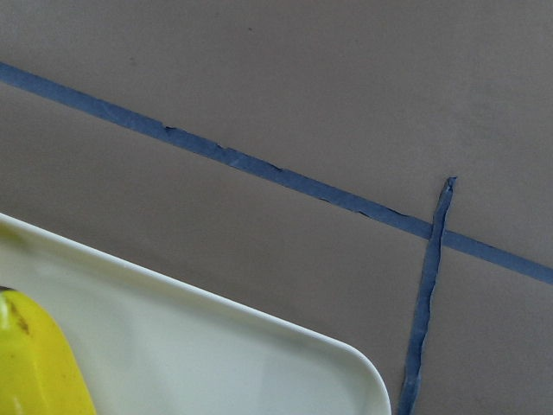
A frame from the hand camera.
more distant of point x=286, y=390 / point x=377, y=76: point x=377, y=76
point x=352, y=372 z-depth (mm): 200
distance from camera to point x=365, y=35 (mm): 258
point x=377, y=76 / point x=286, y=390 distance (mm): 190
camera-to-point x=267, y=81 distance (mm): 235
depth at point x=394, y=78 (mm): 255
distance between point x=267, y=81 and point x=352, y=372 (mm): 166
